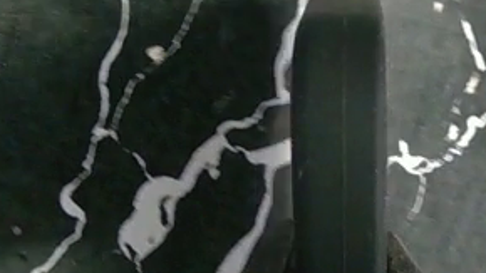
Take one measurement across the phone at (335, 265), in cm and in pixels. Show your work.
Physical size ≈ 1.2 cm
Opposite edges: (294, 265), (386, 265)
Size in pixels = 386 - 294 = 92 px
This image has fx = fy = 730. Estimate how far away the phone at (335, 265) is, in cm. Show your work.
Distance = focal length * physical size / size in pixels = 730 * 1.2 / 92 = 9.5 cm
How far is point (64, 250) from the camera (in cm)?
15.6
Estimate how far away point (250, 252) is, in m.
0.183
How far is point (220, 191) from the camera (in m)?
0.172
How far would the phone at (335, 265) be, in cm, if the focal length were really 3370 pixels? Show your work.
Distance = focal length * physical size / size in pixels = 3370 * 1.2 / 92 = 44.0 cm
